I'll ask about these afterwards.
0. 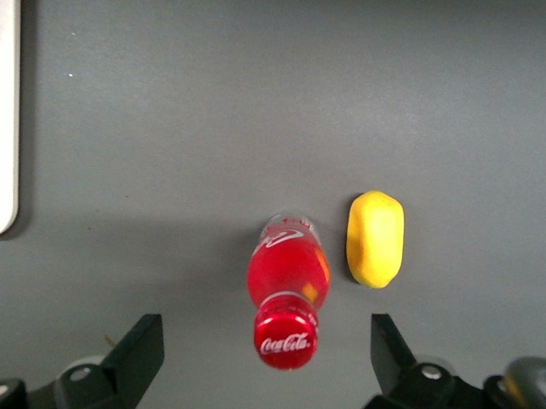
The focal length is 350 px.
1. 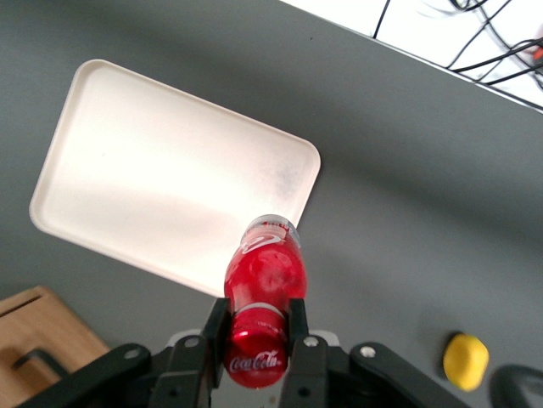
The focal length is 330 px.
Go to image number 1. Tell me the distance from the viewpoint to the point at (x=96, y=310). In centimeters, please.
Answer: Estimated at 50.8 centimetres.
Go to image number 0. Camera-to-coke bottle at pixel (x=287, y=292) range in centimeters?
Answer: Roughly 16.5 centimetres.
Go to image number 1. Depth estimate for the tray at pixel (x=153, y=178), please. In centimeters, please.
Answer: The camera is 49.6 centimetres from the tray at pixel (x=153, y=178).
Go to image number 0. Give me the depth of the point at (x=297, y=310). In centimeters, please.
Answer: Around 14.9 centimetres.
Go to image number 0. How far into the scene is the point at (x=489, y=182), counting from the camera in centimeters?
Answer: Approximately 31.1 centimetres.
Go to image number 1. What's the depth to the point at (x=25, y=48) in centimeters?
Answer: I'd estimate 47.9 centimetres.
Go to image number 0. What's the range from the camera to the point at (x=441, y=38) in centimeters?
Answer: Approximately 29.8 centimetres.
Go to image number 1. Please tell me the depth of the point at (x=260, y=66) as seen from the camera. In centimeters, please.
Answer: 48.9 centimetres, roughly.
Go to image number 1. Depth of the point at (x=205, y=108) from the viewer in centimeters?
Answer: Approximately 49.1 centimetres.
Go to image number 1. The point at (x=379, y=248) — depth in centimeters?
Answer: It's 51.3 centimetres away.
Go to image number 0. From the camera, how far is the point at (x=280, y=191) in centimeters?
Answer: About 32.1 centimetres.
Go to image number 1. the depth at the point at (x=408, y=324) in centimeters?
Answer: Around 52.3 centimetres.
